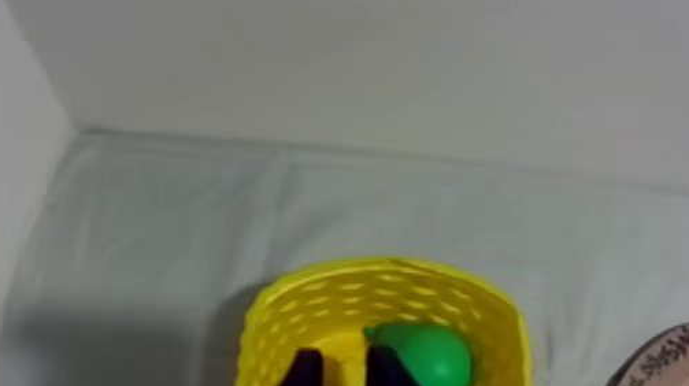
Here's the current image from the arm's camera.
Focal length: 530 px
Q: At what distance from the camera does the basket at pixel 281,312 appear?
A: 14.5 in
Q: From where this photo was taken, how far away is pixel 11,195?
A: 17.7 in
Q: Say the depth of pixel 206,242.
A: 19.3 in
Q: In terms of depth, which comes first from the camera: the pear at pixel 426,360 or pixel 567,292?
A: the pear at pixel 426,360
